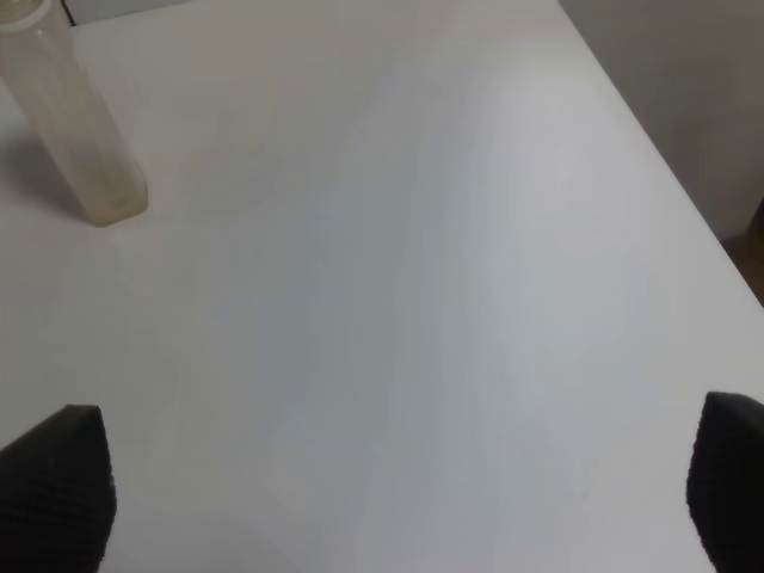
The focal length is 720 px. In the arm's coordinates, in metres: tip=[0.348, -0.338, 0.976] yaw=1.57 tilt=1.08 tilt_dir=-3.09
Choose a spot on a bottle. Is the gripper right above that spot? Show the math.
Bottle: at (73, 131)
Going straight down, the gripper lands: below the image
Gap right in the image: about -0.201 m
Gap up in the image: about 0.296 m
Image right, in the arm's axes = (cos(yaw), sin(yaw)) = (cos(1.57), sin(1.57)) = (0.001, 1.000)
Image up, in the arm's axes = (-sin(yaw), cos(yaw)) = (-1.000, 0.001)
Move = gap right * image right + gap up * image up = -0.201 * (0.001, 1.000) + 0.296 * (-1.000, 0.001) = (-0.296, -0.201) m
Target = tip + move = (0.348, -0.338) + (-0.296, -0.201) = (0.052, -0.539) m
Distance to move = sqrt((-0.296)^2 + (-0.201)^2) = 0.358 m
Lined up (within 0.02 m)? 0.358 >= 0.02, so no
